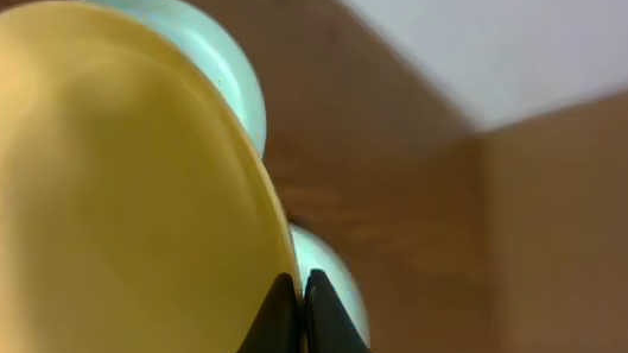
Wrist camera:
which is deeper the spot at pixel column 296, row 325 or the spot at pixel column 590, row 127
the spot at pixel column 590, row 127
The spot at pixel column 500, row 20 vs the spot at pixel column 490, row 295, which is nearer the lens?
the spot at pixel column 500, row 20
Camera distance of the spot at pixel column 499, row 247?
around 72.8 cm
